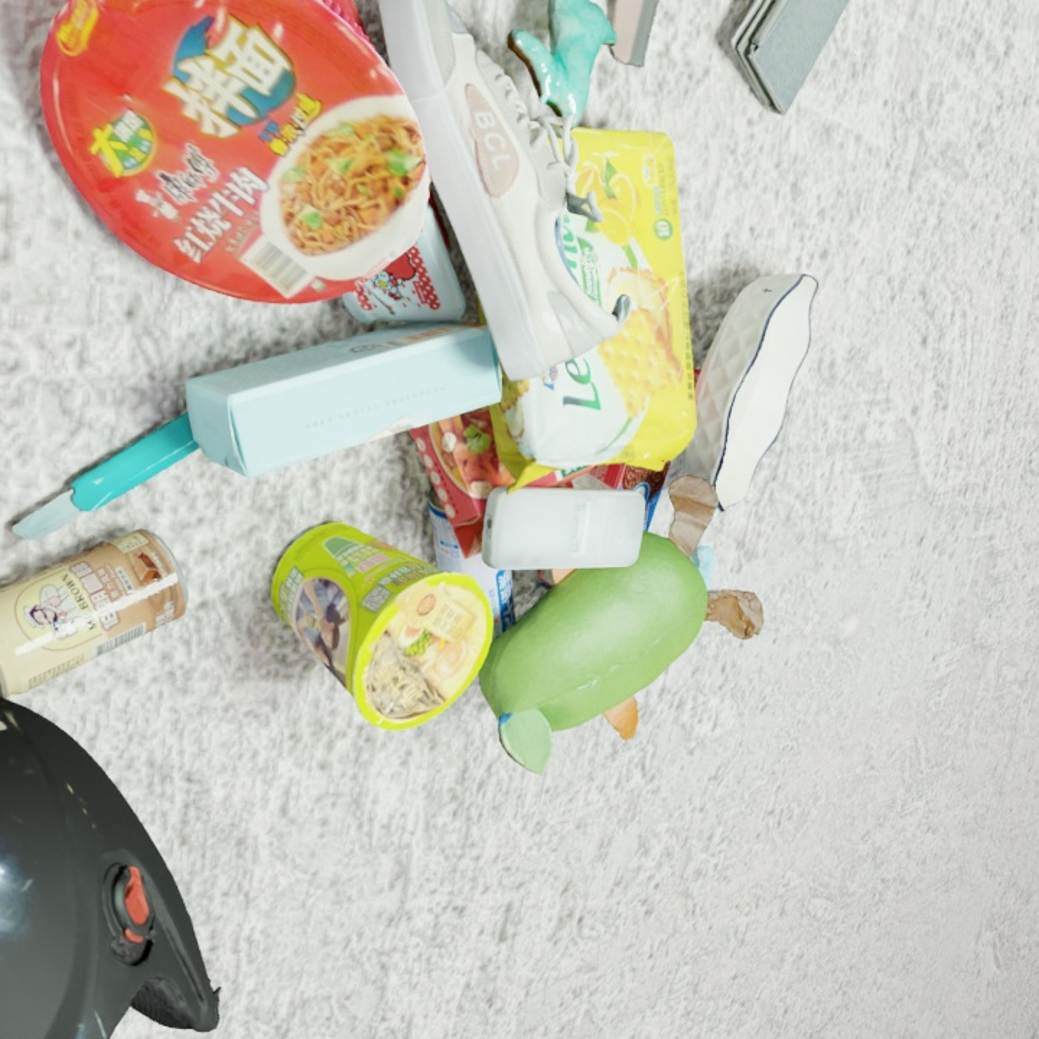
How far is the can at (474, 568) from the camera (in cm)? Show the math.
Edge pixels: (428, 509), (513, 609)
True size ≈ 9.8 cm
Apparent size = √((513 - 428)² + (609 - 509)²) = 131 px
Focal length ≈ 1320 px
Distance = focal length × true size / apparent size = 1320 × 9.8 / 131 = 98.7 cm
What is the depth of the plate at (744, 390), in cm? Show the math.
Edge pixels: (800, 274), (720, 508)
True size ≈ 20.5 cm
Apparent size = √((800 - 720)² + (508 - 274)²) = 247 px
Distance = focal length × true size / apparent size = 1320 × 20.5 / 247 = 109.6 cm
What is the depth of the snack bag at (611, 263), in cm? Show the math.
Edge pixels: (581, 128), (595, 466)
True size ≈ 22.7 cm
Apparent size = √((595 - 581)² + (466 - 128)²) = 338 px
Distance = focal length × true size / apparent size = 1320 × 22.7 / 338 = 88.7 cm
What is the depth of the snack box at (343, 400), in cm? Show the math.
Edge pixels: (192, 438), (496, 356)
True size ≈ 18.8 cm
Apparent size = √((496 - 192)² + (438 - 356)²) = 315 px
Distance = focal length × true size / apparent size = 1320 × 18.8 / 315 = 78.8 cm
